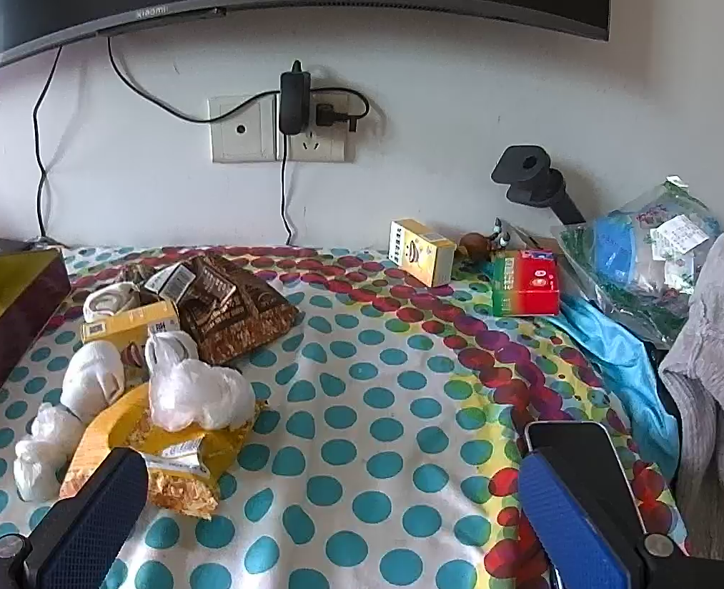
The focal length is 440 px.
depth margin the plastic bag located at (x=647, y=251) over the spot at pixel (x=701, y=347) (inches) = 5.3
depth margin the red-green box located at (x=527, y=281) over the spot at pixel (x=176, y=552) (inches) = 9.5
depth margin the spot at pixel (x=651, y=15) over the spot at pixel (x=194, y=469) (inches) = 7.7
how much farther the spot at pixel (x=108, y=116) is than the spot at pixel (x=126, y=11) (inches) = 5.9
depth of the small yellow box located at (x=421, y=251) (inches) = 19.8
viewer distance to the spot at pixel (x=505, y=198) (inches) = 21.8
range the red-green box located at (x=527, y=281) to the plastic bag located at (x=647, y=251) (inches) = 6.3
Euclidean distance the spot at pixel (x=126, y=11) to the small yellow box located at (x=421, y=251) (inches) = 16.8
